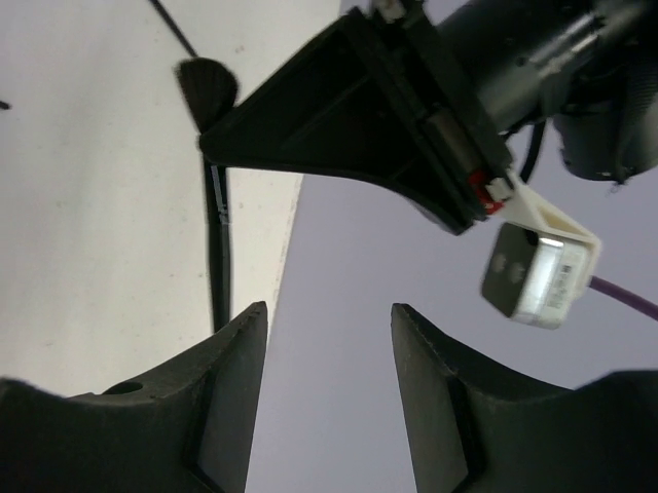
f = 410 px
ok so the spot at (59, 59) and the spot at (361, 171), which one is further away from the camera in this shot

The spot at (59, 59)

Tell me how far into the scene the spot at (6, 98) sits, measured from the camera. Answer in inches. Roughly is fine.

Approx. 10 inches

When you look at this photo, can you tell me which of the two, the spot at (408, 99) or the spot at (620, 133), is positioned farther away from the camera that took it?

The spot at (620, 133)

